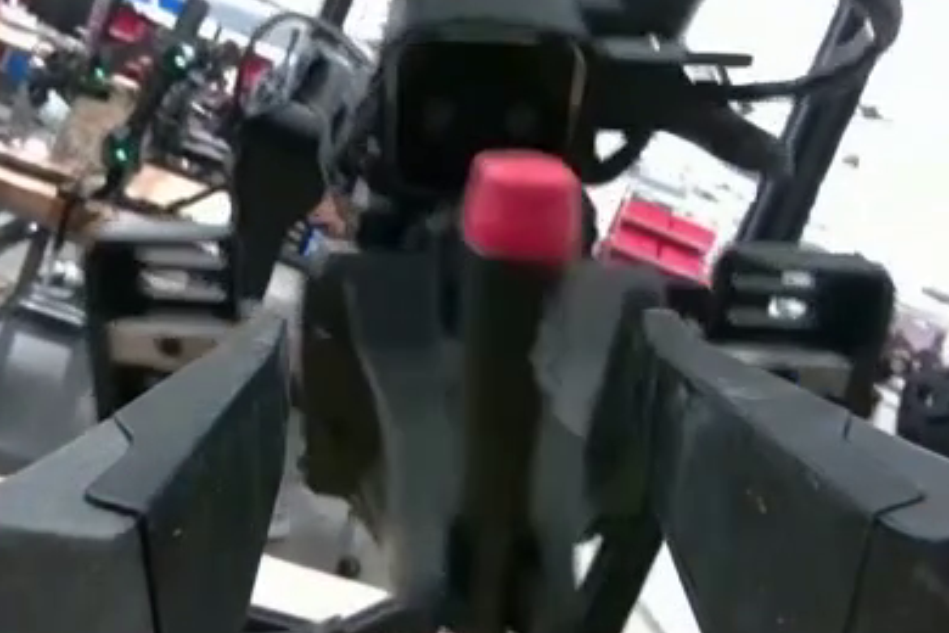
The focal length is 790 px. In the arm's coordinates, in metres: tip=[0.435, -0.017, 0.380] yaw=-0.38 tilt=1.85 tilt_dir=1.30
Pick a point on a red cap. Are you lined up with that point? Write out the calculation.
Red cap: pixel (526, 210)
Where the gripper would land if lowered straight down: (464, 356)
Gap right in the picture ≈ -0.002 m
Gap up in the picture ≈ -0.009 m, after correcting for the viewing angle (in raw pixels, the point is above the landing spot)
Picture right, in the arm's axes = (cos(yaw), sin(yaw)) = (cos(-0.38), sin(-0.38)) = (0.929, -0.371)
Picture up, in the arm's axes = (-sin(yaw), cos(yaw)) = (0.371, 0.929)
Move = gap right × picture right + gap up × picture up = -0.002 × (0.929, -0.371) + (-0.009) × (0.371, 0.929) = (-0.005, -0.008) m
Target = tip + move = (0.435, -0.017) + (-0.005, -0.008) = (0.430, -0.025) m
Distance to move = √((-0.005)² + (-0.008)²) = 0.009 m
Lined up (within 0.02 m)? 0.009 < 0.02, so yes
